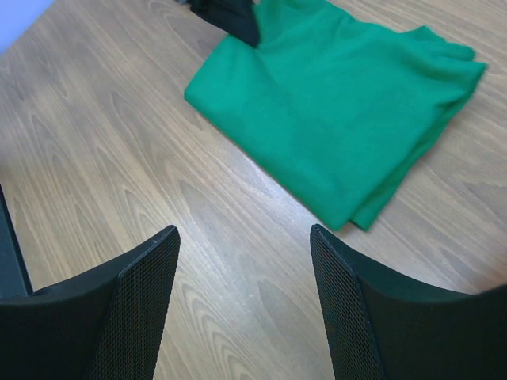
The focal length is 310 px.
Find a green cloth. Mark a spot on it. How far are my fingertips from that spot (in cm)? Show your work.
Where the fingertips would meet: pixel (242, 232), depth ≈ 14.9 cm
Green cloth: pixel (341, 99), depth ≈ 32.7 cm
Ahead = object depth - fingertip depth = 32.7 - 14.9 = 17.8 cm
Right of the fingertips ≈ 9.6 cm
Down from the fingertips ≈ -11.7 cm
Total distance = sqrt(ahead^2 + right^2 + down^2) = sqrt(17.8^2 + 9.6^2 + (-11.7)^2) = 23.4 cm
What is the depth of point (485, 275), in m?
0.247
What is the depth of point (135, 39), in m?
0.504
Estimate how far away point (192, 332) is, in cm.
31.8
